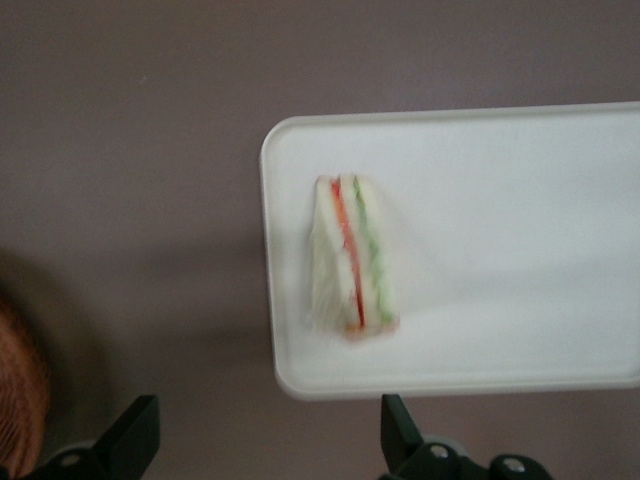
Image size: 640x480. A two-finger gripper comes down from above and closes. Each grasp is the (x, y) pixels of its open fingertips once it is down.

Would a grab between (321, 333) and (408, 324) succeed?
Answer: No

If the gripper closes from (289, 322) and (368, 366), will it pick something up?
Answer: No

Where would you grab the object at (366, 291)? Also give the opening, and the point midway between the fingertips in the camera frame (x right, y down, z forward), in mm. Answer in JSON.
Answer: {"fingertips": [[319, 266], [402, 308]], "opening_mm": 89, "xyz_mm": [36, 40, 365]}

